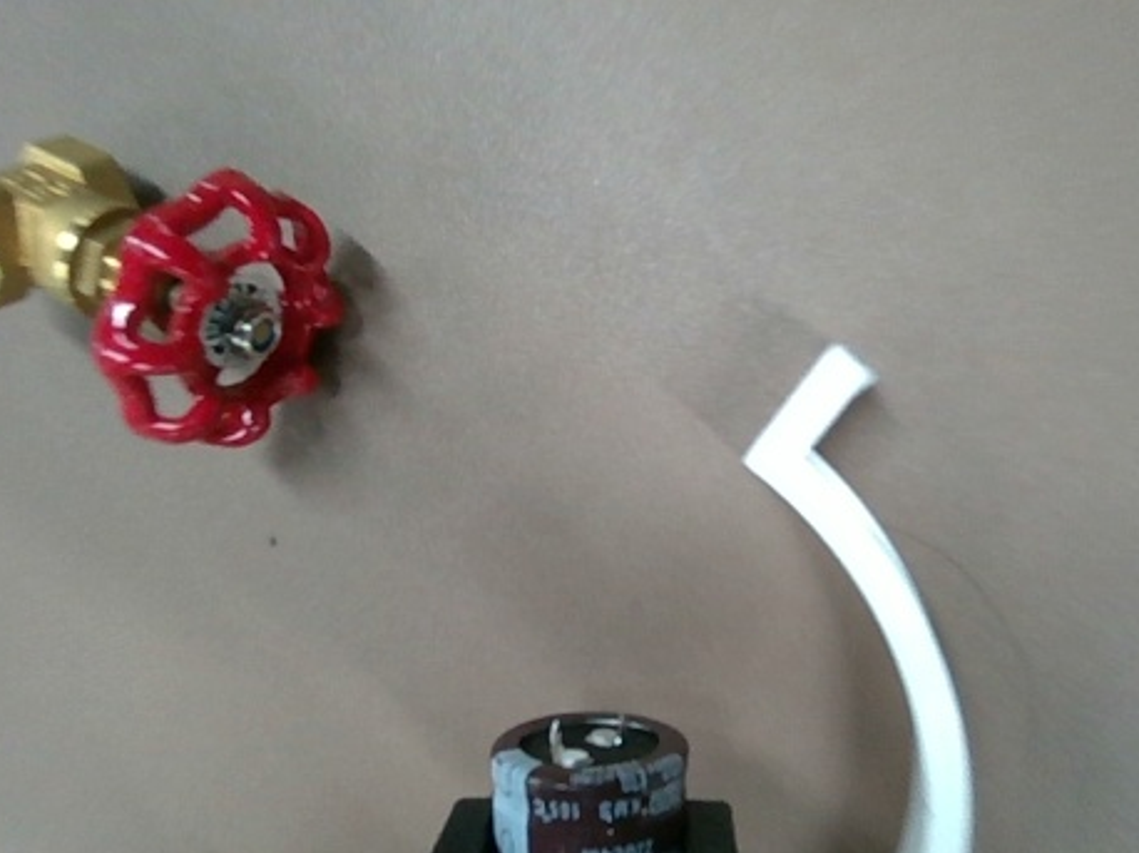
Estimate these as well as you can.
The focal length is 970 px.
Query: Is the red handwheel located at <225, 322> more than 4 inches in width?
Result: no
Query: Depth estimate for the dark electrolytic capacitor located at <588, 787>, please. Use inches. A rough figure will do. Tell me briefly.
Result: Looks like 5 inches.
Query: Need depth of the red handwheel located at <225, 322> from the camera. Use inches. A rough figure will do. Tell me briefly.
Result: The camera is 7 inches from the red handwheel located at <225, 322>.
